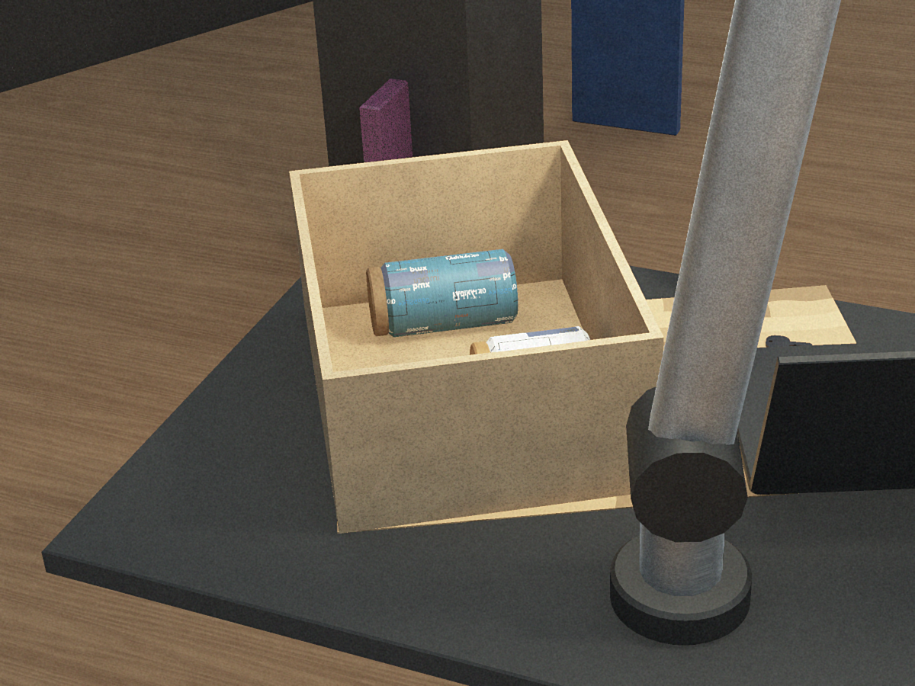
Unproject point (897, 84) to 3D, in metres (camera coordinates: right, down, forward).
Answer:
(1.088, -0.641, 4.117)

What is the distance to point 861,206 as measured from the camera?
3.60 metres

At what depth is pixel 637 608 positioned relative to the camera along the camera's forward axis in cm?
137.2

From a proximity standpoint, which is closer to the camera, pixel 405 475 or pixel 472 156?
pixel 405 475

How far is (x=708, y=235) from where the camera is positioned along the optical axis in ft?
3.94

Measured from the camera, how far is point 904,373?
137.3cm

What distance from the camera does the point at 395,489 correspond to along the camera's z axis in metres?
1.50

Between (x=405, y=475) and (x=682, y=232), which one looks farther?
(x=682, y=232)

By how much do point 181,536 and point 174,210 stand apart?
2.28m

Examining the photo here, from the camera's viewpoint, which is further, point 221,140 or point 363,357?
point 221,140

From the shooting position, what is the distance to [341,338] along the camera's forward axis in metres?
1.79

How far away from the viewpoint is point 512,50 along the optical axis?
3.11 meters

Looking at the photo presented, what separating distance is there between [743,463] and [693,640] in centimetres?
24.8

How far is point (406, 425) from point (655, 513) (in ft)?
0.85

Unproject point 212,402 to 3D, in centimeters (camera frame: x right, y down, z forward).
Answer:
(-25.1, 6.1, 170.6)

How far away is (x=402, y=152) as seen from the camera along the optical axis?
3.02 metres

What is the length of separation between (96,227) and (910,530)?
2.53 metres
